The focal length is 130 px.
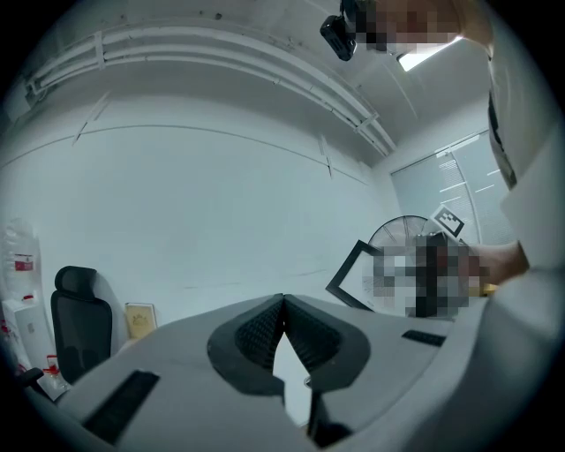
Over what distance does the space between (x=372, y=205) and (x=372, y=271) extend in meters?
1.96

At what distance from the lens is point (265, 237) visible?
2.838 ft

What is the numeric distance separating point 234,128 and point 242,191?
0.59 metres

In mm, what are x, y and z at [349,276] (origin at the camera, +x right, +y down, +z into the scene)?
(116, 87, 209)

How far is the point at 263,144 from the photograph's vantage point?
3.360ft

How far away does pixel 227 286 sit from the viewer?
0.69 meters

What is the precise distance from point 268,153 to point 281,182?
0.934 ft

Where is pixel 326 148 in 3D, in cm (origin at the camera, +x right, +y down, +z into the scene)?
(53.3, -94.4, 143.5)

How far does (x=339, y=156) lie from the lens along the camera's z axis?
1.58 m

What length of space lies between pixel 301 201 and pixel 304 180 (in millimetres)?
224

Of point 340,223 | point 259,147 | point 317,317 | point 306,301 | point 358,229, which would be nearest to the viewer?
point 317,317

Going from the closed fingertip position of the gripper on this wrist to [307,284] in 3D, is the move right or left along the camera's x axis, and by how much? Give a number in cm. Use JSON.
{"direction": "right", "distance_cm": 18.2}

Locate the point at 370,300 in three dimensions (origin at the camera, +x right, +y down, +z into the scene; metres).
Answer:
(0.144, 0.121, 0.178)

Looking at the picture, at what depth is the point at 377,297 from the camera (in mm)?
174

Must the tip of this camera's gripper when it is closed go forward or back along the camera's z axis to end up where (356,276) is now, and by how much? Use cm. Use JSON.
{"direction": "forward", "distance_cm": 9.4}

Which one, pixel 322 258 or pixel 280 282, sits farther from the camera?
pixel 322 258

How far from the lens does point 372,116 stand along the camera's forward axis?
1161mm

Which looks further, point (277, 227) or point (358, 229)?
point (358, 229)

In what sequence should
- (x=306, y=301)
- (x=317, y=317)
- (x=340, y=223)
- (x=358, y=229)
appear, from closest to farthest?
(x=317, y=317) < (x=306, y=301) < (x=340, y=223) < (x=358, y=229)

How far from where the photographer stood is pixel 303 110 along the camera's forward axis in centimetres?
149.7

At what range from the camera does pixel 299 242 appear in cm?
98.1

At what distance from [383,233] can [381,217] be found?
3.807 feet

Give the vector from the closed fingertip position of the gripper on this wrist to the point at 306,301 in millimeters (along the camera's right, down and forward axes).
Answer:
(11, 5, -15)

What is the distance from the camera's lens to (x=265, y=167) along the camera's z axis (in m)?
0.98

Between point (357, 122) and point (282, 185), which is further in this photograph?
point (357, 122)

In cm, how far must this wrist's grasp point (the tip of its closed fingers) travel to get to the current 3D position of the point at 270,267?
76.1

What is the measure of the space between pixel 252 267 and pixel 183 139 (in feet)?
3.31
